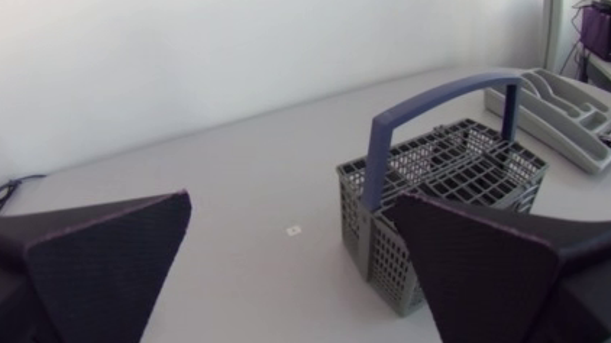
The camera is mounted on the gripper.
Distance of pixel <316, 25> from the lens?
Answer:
0.707 metres
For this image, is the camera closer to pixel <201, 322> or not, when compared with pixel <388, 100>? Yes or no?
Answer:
Yes
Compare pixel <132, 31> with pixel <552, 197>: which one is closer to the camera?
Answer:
Pixel <552, 197>
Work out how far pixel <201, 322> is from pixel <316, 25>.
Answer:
0.649 metres
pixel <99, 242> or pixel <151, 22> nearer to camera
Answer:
Pixel <99, 242>
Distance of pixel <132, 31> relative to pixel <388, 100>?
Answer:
0.600 metres
